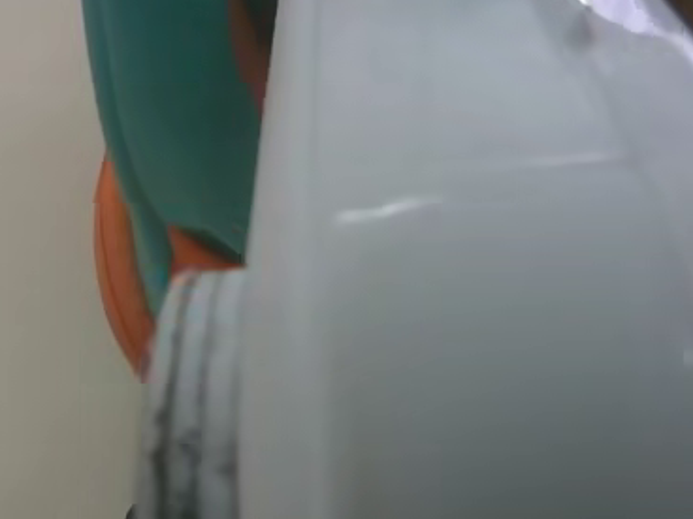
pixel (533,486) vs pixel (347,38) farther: Pixel (347,38).
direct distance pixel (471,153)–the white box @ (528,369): 2.1 cm.
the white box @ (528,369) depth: 5.5 cm.
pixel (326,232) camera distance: 6.1 cm.
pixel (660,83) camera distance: 6.9 cm.
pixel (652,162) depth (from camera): 6.2 cm.
